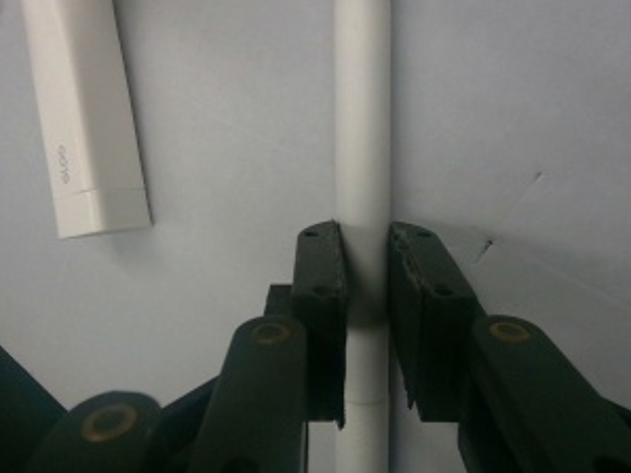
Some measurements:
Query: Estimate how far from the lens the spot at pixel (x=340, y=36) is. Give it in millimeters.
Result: 90 mm.
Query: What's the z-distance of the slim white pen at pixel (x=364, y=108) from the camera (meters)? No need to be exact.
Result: 0.09 m.
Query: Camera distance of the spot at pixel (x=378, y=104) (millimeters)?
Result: 92 mm.
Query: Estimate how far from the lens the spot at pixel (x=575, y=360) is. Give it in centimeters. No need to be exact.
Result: 9 cm.
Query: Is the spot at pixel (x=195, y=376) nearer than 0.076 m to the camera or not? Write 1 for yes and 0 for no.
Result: 0
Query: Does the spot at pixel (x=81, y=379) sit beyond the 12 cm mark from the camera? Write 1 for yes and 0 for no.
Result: 1
